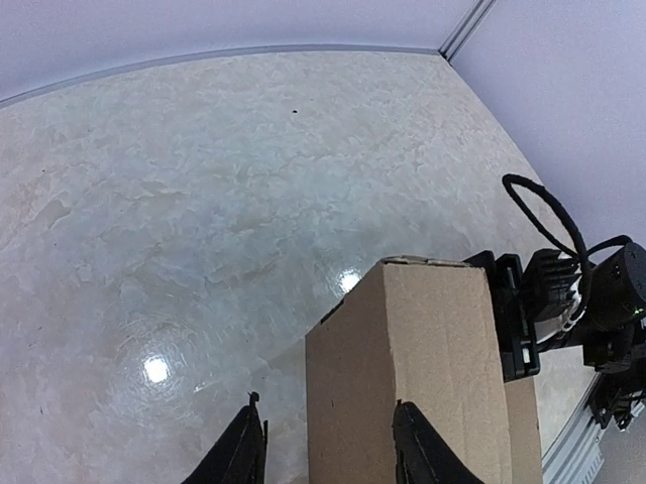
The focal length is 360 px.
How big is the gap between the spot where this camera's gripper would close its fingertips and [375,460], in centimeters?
8.1

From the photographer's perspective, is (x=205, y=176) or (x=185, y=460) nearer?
(x=185, y=460)

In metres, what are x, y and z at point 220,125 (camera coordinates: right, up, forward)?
(-0.125, 0.141, 0.402)

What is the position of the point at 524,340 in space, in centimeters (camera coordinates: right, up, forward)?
(14.8, -7.2, 22.9)

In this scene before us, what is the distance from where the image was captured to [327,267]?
367mm

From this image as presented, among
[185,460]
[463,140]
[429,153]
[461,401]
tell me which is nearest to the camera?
[461,401]

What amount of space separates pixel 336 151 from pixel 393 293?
1.040 ft

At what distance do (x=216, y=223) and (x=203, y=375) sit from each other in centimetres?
14.9

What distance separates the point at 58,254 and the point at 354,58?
541 millimetres

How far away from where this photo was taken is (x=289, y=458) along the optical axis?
26.9 cm

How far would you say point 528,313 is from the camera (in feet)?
0.68

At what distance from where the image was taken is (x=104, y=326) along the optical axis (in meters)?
0.26

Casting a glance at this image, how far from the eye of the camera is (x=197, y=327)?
0.29 m

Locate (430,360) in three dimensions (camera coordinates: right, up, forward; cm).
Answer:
(4.8, -5.3, 15.1)

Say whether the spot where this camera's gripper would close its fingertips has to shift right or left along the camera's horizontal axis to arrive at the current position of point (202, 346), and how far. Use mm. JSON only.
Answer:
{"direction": "left", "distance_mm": 107}

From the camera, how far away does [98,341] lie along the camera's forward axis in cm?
25.6

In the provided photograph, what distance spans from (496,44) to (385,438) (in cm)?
83.1

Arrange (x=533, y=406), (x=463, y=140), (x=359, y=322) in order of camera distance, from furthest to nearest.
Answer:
(x=463, y=140) > (x=533, y=406) > (x=359, y=322)

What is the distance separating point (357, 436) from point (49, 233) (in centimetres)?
32.3

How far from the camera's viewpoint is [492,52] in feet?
2.23

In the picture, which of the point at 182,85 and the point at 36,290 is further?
the point at 182,85

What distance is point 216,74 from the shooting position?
0.44 meters

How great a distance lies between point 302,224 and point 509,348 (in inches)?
9.41

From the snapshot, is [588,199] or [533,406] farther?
[588,199]

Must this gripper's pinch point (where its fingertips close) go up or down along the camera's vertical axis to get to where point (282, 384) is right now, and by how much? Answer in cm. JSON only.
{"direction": "down", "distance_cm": 7.5}

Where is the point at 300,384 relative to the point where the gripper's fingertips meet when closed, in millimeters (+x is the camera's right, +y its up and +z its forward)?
(-23, -77, 208)

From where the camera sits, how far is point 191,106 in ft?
1.31
